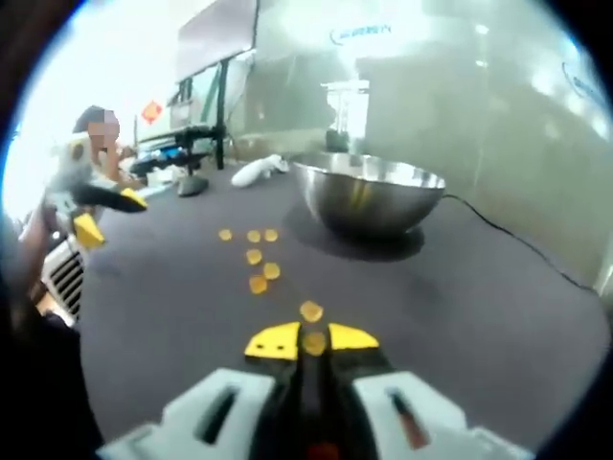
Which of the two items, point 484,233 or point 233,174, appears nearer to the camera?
point 484,233

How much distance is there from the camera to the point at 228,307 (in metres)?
0.138

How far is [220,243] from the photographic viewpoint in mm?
216

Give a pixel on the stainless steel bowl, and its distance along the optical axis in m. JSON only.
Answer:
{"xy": [369, 195], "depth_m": 0.159}

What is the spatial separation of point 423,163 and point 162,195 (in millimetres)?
686

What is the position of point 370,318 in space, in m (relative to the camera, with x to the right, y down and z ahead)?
(0.042, 0.066, 0.138)

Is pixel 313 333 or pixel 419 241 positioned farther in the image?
pixel 419 241

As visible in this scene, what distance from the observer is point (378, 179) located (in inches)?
11.84

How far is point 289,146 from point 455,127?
2.162 ft

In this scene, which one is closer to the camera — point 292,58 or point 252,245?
point 252,245

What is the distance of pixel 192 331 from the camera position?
0.111 m

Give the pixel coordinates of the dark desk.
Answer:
[498,307]

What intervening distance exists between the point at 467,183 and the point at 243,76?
4.054 ft

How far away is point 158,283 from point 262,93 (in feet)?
3.301

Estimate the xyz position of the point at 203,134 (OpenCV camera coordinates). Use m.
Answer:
(-0.444, -0.389, 0.652)

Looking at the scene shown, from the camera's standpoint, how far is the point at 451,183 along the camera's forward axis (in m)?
0.446

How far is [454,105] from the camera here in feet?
1.160

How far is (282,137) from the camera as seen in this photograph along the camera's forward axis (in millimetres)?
833

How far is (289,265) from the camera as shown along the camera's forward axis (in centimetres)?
19.2
